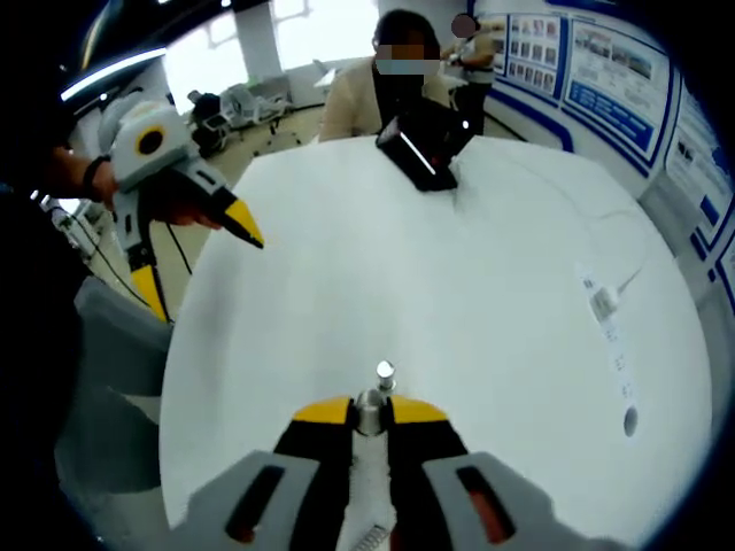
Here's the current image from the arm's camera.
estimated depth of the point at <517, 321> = 22.5 cm
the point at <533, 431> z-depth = 15.9 cm
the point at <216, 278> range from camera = 29.0 cm
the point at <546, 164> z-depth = 43.0 cm
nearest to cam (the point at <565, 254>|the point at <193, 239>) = the point at <565, 254>
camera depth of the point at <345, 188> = 37.7 cm
